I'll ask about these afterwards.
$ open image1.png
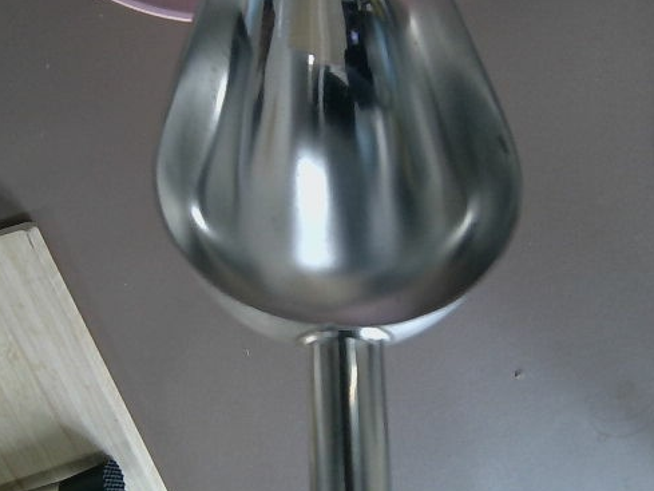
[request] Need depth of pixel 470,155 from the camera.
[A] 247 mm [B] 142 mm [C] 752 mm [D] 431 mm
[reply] B
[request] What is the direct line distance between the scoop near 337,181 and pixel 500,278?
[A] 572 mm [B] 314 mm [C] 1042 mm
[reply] B
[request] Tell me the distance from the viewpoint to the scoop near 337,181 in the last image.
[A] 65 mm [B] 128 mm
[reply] B
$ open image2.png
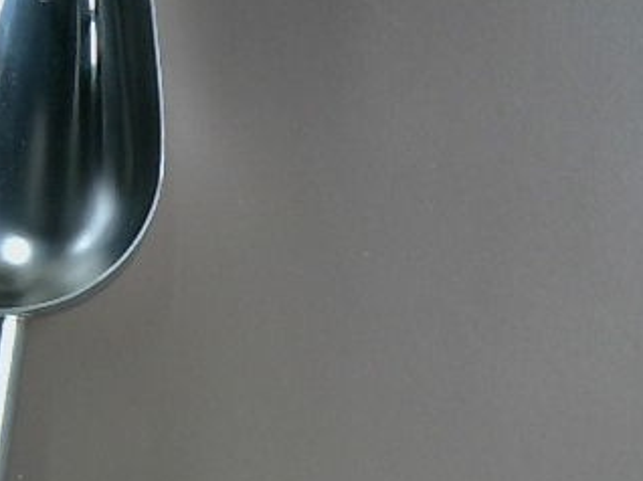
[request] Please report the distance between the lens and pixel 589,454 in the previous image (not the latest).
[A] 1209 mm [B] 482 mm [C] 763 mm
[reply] B
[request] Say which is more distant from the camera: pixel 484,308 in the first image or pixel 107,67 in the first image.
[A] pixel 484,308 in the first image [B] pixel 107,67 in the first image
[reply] A
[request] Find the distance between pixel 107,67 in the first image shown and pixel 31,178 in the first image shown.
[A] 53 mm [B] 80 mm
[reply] B
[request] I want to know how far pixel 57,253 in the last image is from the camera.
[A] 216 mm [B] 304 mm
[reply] B
